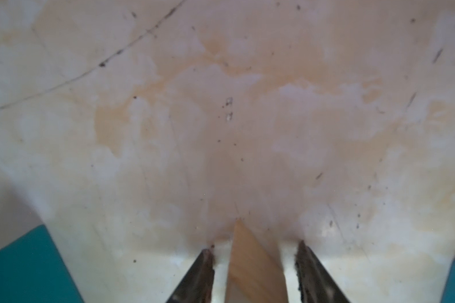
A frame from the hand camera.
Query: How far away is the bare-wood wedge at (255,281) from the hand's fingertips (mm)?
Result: 12 millimeters
